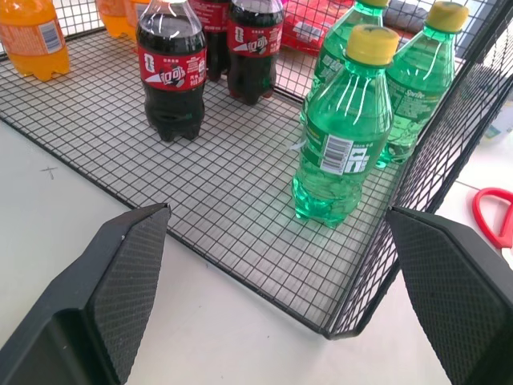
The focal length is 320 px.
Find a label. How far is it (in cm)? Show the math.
Pixel: (166, 72)
Opposite edges: (139, 67), (204, 70)
Span in pixels = sqrt((204 - 139)^2 + (70 - 67)^2) = 65 px
Physical span ≈ 5.7 cm
Distance from the camera = focal length * physical span / span in pixels = 320 * 5.7 / 65 = 28.1 cm
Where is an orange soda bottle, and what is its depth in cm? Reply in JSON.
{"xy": [113, 15], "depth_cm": 45.3}
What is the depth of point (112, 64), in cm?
43.9
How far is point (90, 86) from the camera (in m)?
0.40
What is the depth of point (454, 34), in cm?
26.9
